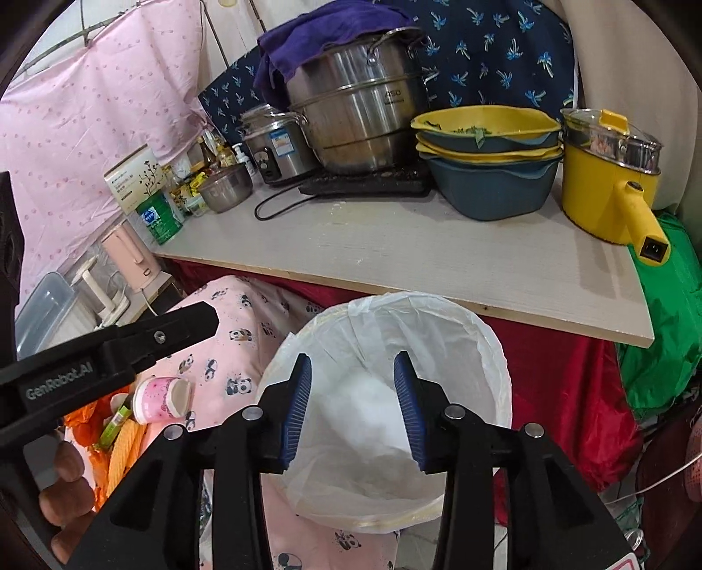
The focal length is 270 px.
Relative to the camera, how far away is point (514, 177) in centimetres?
27.5

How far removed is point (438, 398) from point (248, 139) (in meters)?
0.82

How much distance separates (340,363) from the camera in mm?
364

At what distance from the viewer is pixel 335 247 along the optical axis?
0.41m

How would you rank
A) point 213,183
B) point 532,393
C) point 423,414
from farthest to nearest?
point 213,183, point 532,393, point 423,414

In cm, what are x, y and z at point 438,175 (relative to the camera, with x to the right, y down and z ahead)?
(12.7, -17.6, 36.1)

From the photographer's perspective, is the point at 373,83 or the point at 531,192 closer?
the point at 531,192

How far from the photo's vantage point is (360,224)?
440mm

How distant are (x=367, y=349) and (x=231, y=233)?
46.4 centimetres

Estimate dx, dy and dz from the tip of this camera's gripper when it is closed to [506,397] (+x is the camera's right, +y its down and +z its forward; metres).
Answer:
(0.127, 0.049, 0.059)

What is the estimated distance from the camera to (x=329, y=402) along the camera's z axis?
13.83 inches

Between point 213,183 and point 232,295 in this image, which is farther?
point 213,183

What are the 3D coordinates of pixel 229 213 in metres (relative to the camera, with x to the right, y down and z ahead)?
(-0.380, -0.251, 0.749)

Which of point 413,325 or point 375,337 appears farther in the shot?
point 375,337

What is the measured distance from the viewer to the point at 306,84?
1.221ft

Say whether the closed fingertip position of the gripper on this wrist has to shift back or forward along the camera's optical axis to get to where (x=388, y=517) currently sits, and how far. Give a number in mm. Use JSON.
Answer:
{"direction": "forward", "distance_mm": 23}

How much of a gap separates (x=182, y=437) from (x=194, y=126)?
1426 mm

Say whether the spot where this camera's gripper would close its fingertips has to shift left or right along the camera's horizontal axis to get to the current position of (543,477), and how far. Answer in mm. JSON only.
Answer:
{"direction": "right", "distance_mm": 50}

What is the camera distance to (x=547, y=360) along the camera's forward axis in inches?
13.62

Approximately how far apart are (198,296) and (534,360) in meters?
0.63

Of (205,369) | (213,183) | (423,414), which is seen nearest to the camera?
(423,414)

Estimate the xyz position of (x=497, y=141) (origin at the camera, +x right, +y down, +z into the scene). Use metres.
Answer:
(0.167, -0.176, 0.244)

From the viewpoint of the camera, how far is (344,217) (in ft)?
1.56

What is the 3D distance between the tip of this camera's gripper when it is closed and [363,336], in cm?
21.5

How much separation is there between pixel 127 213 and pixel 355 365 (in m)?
0.95

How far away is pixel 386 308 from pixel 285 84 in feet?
1.52

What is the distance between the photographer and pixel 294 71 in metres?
0.30
